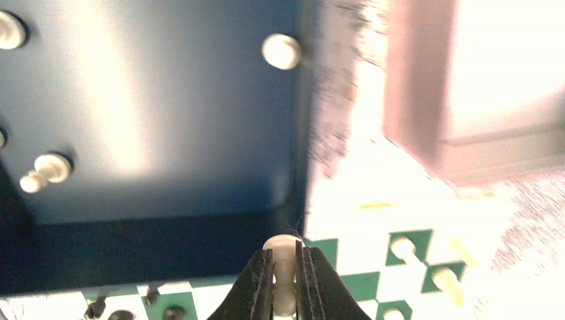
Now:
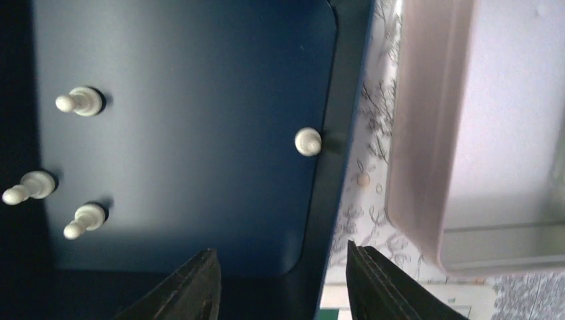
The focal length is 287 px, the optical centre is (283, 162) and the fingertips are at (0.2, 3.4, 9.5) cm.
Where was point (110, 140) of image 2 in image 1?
[49, 78]
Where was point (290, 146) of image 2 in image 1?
[261, 60]
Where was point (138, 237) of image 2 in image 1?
[114, 186]
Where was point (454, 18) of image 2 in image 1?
out of view
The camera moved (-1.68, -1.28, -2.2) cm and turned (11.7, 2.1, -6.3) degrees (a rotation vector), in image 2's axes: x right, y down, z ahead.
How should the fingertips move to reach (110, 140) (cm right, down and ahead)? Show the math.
Same point in image 1: (49, 78)
Lens distortion: small
With the camera's turn undone = (49, 78) rotated by (-11.7, -2.1, 6.3) degrees = (50, 112)
Parallax in x = 50 - 110 = -60 px
Pixels from centre = 50 - 283 = -233 px
Depth = (focal length * move right - pixels from centre * move ahead) / parallax = (287 * (-1.68) - (-233) * (-2.2)) / (-60) = (-482.16 - 512.6) / (-60) = -994.76 / (-60) = 16.6 cm
Right of the camera = (x - centre x) * depth / focal length = (110 - 283) * 16.6 / 287 = -10.0 cm
Down from the camera = (y - centre y) * depth / focal length = (140 - 162) * 16.6 / 287 = -1.3 cm
Offset = (right, down, depth) - fingertips = (-10.0, -1.3, 16.6) - (0.2, 3.4, 9.5) = (-10.2, -4.7, 7.1) cm
Between the fingers? no
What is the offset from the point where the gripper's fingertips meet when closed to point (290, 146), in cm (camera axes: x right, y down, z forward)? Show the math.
Same point in image 1: (261, 60)
Lens distortion: small
With the camera's turn undone = (261, 60) rotated by (-11.7, -2.1, 6.3) degrees = (259, 120)
Parallax in x = 259 - 290 = -31 px
Pixels from centre = 259 - 283 = -24 px
Depth = (focal length * move right - pixels from centre * move ahead) / parallax = (287 * (-1.68) - (-24) * (-2.2)) / (-31) = (-482.16 - 52.8) / (-31) = -534.96 / (-31) = 17.3 cm
Right of the camera = (x - centre x) * depth / focal length = (290 - 283) * 17.3 / 287 = 0.4 cm
Down from the camera = (y - centre y) * depth / focal length = (146 - 162) * 17.3 / 287 = -1.0 cm
Offset = (right, down, depth) - fingertips = (0.4, -1.0, 17.3) - (0.2, 3.4, 9.5) = (0.2, -4.4, 7.8) cm
Between the fingers? no
